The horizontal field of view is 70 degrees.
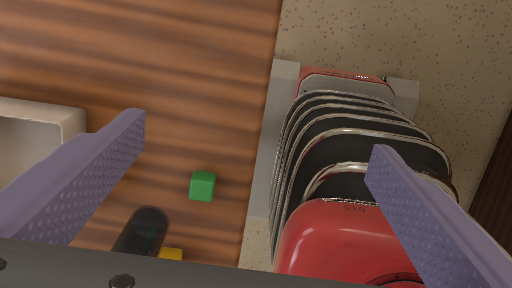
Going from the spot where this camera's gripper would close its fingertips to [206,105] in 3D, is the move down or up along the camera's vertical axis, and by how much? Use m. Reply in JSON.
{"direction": "up", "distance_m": 0.057}

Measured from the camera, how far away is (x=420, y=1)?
121.2 cm

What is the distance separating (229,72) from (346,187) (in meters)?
0.344

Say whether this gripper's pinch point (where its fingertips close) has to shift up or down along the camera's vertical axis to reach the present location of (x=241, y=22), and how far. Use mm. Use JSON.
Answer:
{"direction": "up", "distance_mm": 162}

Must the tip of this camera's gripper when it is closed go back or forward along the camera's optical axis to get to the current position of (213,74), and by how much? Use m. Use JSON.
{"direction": "forward", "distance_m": 0.299}

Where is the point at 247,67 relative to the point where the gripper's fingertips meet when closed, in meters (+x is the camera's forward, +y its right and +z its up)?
(0.295, -0.013, 0.107)

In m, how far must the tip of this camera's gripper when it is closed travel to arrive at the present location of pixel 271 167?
1.065

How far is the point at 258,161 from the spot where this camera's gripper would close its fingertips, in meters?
1.055

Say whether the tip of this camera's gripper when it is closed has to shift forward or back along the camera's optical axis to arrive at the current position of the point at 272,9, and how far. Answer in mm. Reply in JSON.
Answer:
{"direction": "forward", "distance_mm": 267}

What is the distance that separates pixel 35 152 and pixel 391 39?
1.133m

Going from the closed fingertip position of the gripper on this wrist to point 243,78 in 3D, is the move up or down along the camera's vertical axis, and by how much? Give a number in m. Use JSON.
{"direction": "up", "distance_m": 0.093}

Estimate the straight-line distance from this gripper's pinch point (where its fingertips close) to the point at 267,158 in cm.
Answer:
105.1

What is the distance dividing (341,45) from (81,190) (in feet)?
4.084

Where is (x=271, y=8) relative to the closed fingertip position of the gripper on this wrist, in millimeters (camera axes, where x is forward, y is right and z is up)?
(267, 19, 178)

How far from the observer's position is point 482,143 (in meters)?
1.394

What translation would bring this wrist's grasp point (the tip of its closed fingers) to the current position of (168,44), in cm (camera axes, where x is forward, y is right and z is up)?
(28.5, -12.0, 13.6)

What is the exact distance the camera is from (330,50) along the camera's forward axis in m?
1.273

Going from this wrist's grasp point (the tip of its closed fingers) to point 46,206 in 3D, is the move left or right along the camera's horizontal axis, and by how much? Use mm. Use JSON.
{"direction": "left", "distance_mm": 63}

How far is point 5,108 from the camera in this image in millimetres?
478

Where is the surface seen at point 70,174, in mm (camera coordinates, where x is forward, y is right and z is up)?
(124, -63, -10)
